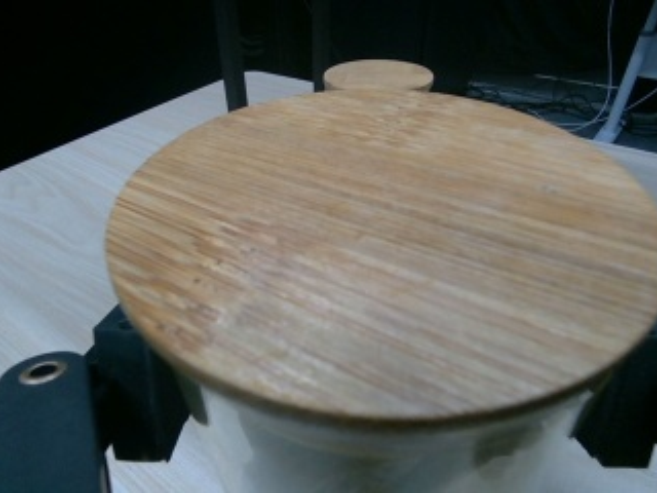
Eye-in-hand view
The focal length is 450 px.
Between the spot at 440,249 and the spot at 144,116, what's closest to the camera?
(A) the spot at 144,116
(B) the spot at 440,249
(B)

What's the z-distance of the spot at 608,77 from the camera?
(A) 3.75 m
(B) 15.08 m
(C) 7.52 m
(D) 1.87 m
(D)

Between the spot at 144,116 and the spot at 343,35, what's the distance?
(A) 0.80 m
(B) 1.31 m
(B)

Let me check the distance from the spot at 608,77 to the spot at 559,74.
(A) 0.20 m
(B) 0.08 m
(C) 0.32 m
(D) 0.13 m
(A)

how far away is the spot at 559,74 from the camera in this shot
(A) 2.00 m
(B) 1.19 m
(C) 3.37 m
(A)

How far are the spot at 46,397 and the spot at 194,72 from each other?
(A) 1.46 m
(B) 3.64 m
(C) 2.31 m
(A)

